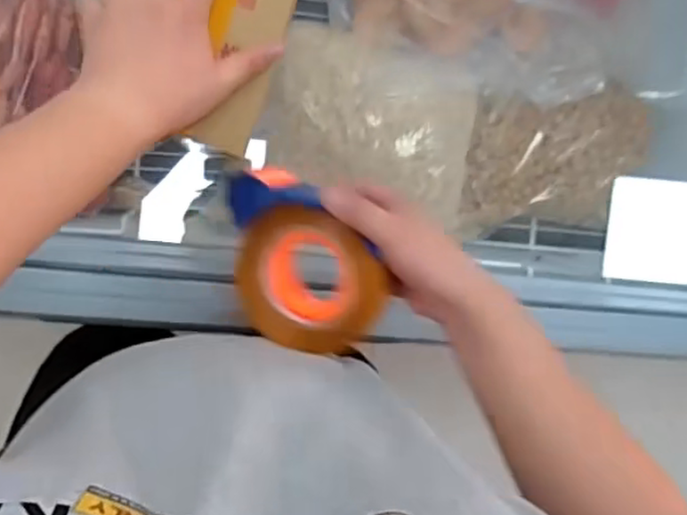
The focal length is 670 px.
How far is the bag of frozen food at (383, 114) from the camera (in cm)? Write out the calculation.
Edges: (269, 91), (467, 153)
Physical size: about 25.6 cm
Size in the image = sqrt((467 - 269)^2 + (153 - 91)^2) = 207 px
Depth = focal length * physical size / size in the image = 670 * 25.6 / 207 = 82.9 cm
